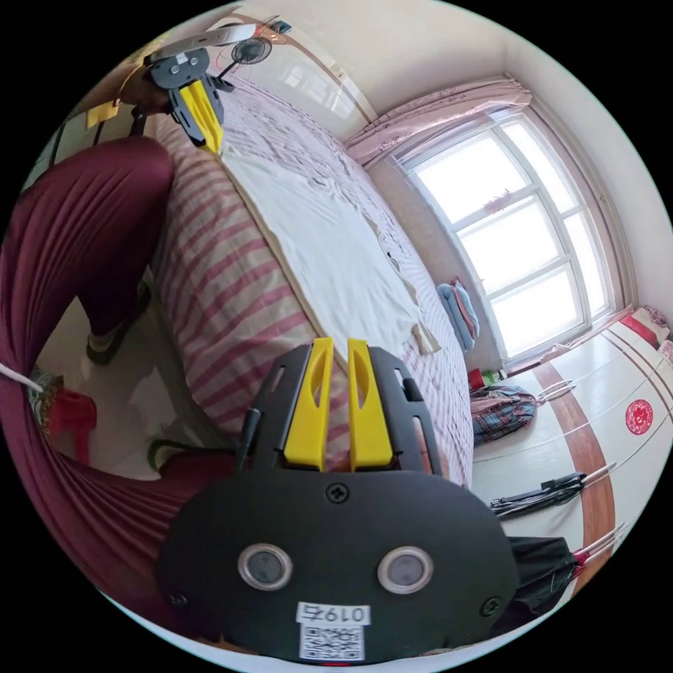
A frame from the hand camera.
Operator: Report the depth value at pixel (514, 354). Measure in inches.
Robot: Pixel (514, 354) is at a depth of 74.4 inches.
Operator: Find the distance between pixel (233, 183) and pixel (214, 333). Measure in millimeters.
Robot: The estimated distance from pixel (214, 333) to pixel (233, 183) is 229 millimeters.
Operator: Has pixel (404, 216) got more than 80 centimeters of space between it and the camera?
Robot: Yes.
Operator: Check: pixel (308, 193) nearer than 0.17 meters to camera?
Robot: No.
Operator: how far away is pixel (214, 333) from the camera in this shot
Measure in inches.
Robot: From the viewpoint of this photo, pixel (214, 333) is 9.2 inches away.
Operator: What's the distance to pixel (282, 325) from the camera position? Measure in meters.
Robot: The camera sees pixel (282, 325) at a depth of 0.222 meters.
